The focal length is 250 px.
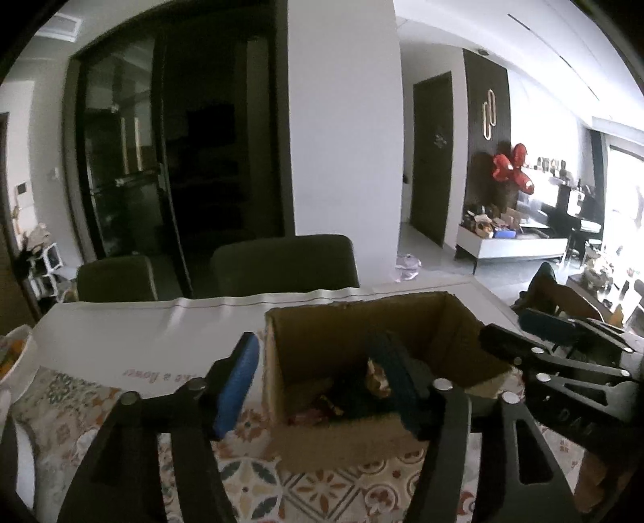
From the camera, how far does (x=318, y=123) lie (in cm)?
104.7

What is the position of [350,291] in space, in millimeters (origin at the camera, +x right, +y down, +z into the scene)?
(75, 42, 580)

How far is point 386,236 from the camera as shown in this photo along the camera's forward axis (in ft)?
4.559

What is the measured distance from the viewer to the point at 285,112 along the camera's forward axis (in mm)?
995

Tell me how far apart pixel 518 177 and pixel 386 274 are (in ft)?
6.057

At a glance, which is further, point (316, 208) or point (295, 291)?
point (316, 208)

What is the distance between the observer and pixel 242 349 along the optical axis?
4.15 inches

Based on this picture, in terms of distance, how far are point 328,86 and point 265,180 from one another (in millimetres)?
630

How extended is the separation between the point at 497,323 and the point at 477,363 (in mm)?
298

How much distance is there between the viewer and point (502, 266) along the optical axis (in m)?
2.158

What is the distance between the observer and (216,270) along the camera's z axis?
1.874 feet

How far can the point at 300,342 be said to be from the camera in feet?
0.963

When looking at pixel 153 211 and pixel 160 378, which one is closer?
pixel 160 378

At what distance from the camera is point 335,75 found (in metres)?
0.929

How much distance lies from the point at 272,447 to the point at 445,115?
3081mm

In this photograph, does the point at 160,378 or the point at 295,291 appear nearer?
the point at 160,378

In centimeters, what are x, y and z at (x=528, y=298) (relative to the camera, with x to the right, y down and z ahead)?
(60.8, 7.3, 52.6)

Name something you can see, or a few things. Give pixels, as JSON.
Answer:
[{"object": "bowl", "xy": [14, 355]}]
